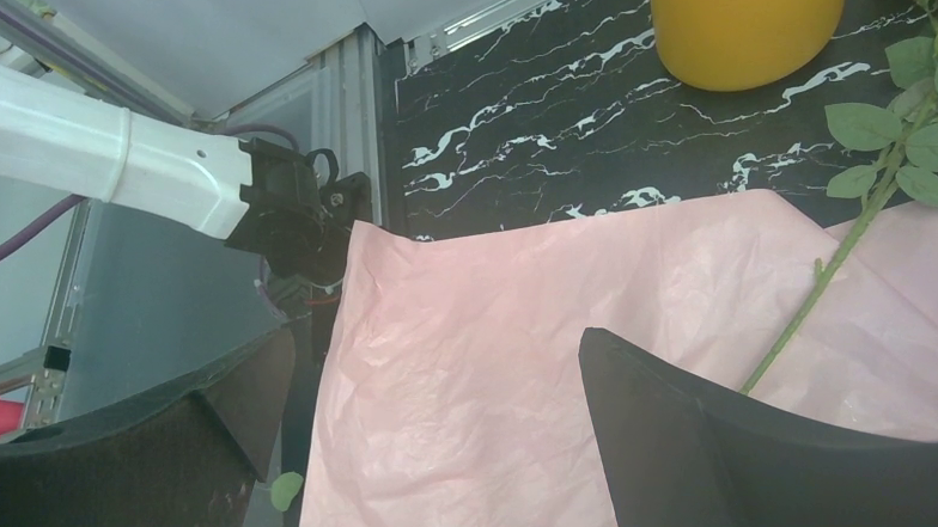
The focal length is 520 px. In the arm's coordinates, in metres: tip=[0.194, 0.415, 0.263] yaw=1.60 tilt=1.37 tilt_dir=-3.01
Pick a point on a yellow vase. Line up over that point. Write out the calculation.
Yellow vase: at (742, 28)
Where the gripper would land: (599, 447)
Gap right in the image ≈ 0.142 m
Gap up in the image ≈ 0.238 m
Image right, in the arm's axes = (cos(yaw), sin(yaw)) = (cos(1.60), sin(1.60)) = (-0.029, 1.000)
Image up, in the arm's axes = (-sin(yaw), cos(yaw)) = (-1.000, -0.029)
Move = gap right × image right + gap up × image up = 0.142 × (-0.029, 1.000) + 0.238 × (-1.000, -0.029) = (-0.242, 0.135) m
Target = tip + move = (0.194, 0.415) + (-0.242, 0.135) = (-0.048, 0.550) m
Distance to move = √((-0.242)² + 0.135²) = 0.277 m
Lined up before the move (within 0.02 m)? 0.277 ≥ 0.02, so no
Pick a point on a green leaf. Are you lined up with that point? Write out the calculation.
Green leaf: at (865, 128)
Where the gripper would land: (599, 447)
Gap right in the image ≈ 0.194 m
Gap up in the image ≈ 0.168 m
Image right, in the arm's axes = (cos(yaw), sin(yaw)) = (cos(1.60), sin(1.60)) = (-0.029, 1.000)
Image up, in the arm's axes = (-sin(yaw), cos(yaw)) = (-1.000, -0.029)
Move = gap right × image right + gap up × image up = 0.194 × (-0.029, 1.000) + 0.168 × (-1.000, -0.029) = (-0.174, 0.189) m
Target = tip + move = (0.194, 0.415) + (-0.174, 0.189) = (0.020, 0.604) m
Distance to move = √((-0.174)² + 0.189²) = 0.257 m
Lined up (within 0.02 m)? 0.257 ≥ 0.02, so no
